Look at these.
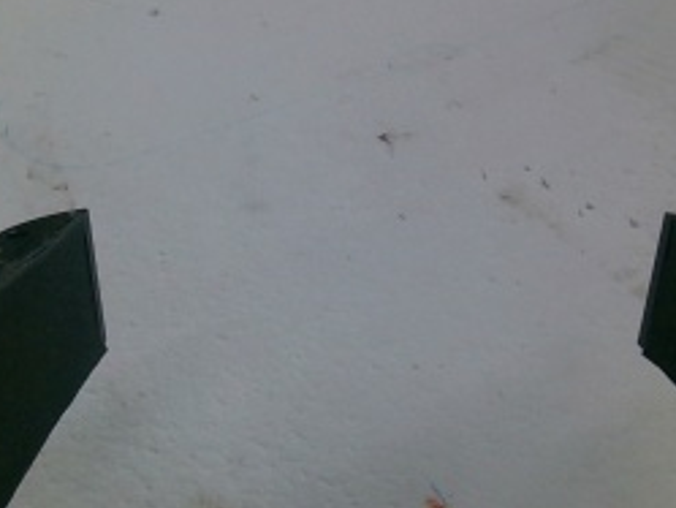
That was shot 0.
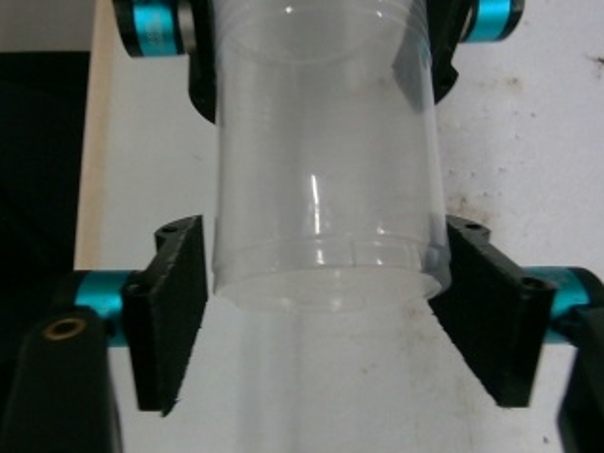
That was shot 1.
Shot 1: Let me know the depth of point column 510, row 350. 77 millimetres.
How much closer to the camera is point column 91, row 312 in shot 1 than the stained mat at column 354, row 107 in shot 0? 170 millimetres.
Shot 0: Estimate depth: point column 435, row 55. 272 millimetres.
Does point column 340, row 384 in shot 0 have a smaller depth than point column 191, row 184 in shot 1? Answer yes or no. Yes.
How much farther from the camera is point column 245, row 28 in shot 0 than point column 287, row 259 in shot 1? 193 millimetres.
